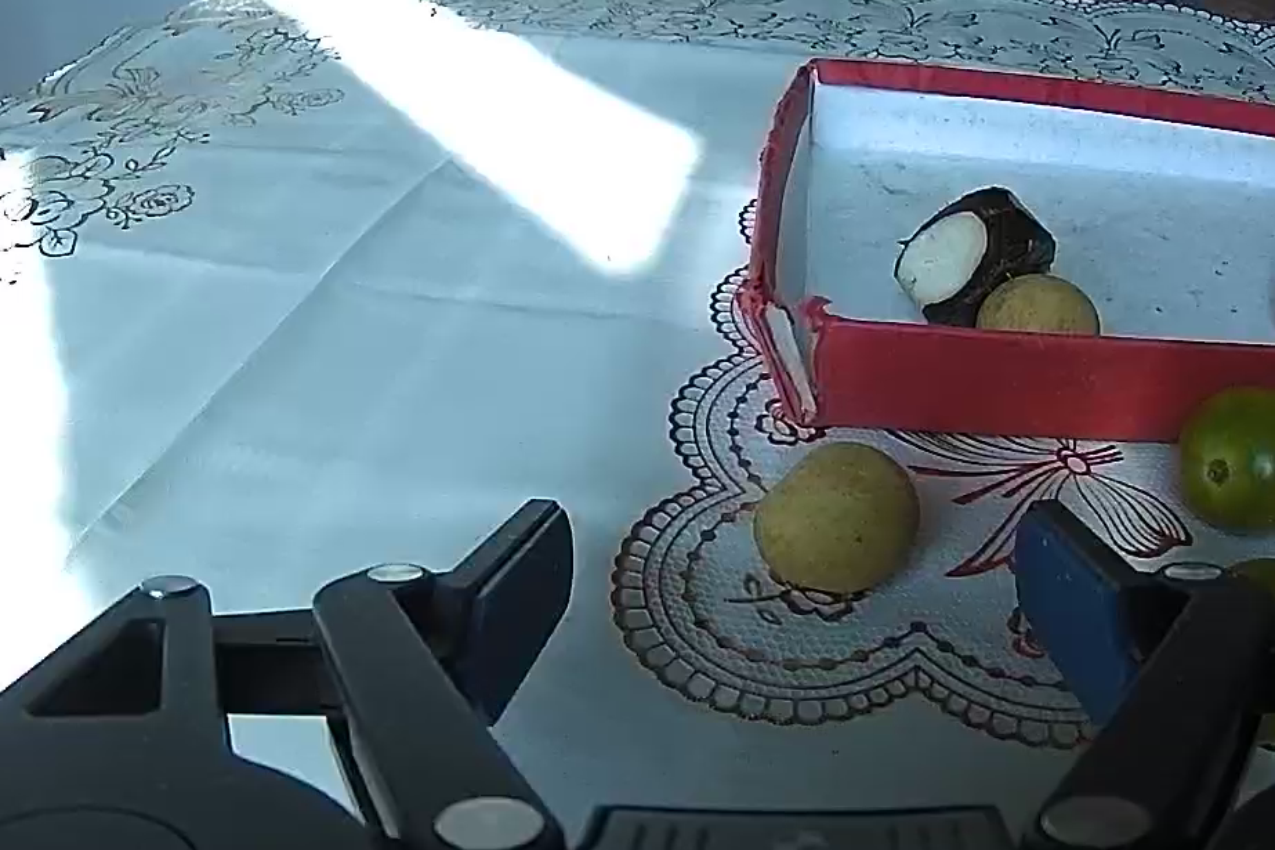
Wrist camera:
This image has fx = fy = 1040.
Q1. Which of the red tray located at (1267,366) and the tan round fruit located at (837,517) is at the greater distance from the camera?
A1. red tray

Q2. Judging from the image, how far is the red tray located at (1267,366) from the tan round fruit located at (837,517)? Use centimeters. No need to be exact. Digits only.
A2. 11

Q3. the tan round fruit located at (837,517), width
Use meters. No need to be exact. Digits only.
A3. 0.03

